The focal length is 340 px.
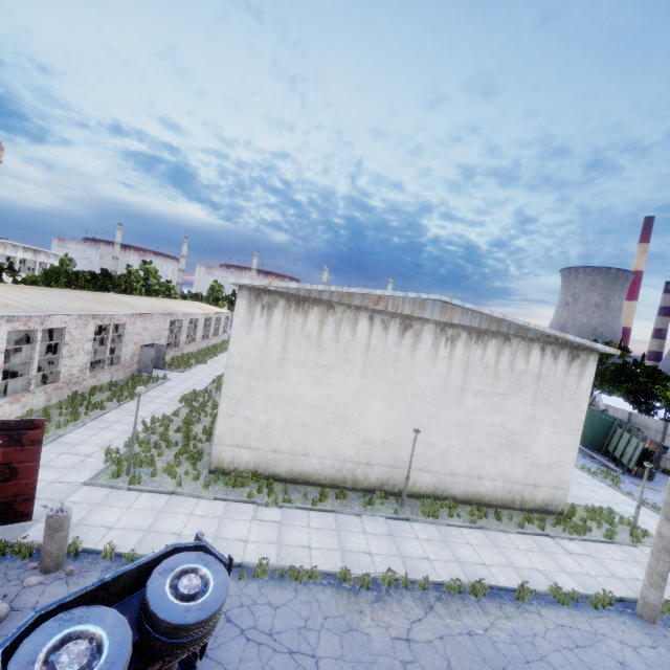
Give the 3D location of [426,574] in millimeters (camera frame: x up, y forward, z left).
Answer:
(-7436, 10414, -2848)

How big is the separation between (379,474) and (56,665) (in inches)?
480

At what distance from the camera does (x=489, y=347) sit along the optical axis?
14.9 meters

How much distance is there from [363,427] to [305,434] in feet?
8.34

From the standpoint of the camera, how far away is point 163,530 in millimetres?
10289

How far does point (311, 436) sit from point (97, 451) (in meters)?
9.06

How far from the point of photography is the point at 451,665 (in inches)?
301

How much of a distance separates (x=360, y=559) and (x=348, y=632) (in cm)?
259

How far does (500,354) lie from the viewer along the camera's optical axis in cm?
1493

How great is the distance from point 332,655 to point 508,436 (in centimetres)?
1144

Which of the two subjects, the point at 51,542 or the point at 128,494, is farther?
the point at 128,494

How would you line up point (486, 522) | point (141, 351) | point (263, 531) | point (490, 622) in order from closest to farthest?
point (490, 622)
point (263, 531)
point (486, 522)
point (141, 351)

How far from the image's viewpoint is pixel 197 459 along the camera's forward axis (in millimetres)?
14469

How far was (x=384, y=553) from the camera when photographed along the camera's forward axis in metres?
11.0

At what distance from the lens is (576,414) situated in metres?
15.5

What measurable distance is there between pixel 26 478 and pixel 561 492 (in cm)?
2056

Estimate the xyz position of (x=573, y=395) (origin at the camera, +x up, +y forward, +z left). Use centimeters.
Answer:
(-277, 1543, -1097)

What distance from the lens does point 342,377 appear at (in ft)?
46.8

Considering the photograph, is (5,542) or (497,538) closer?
(5,542)

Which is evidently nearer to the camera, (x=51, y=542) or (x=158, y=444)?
(x=51, y=542)

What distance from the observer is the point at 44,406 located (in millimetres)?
17062

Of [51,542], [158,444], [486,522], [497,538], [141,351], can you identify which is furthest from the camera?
[141,351]

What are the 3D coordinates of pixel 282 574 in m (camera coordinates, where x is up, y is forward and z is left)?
(-6.63, 9.29, 1.47)
